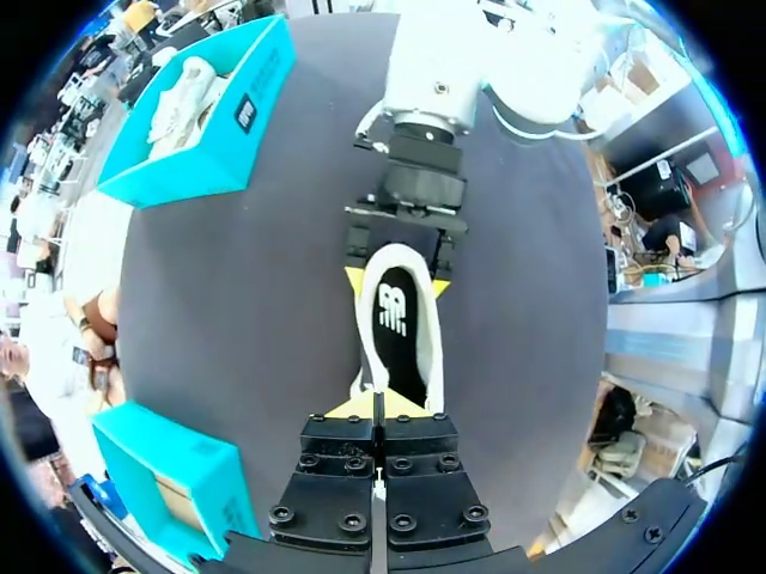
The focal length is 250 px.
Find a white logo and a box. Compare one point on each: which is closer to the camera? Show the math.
White logo: at (391, 299), depth ≈ 28.9 cm
Box: at (200, 173), depth ≈ 25.7 cm
Comparison: 25.7 < 28.9
Closer to the camera: box
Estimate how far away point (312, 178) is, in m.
0.335
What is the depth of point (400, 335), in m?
0.287
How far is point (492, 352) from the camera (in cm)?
32.5
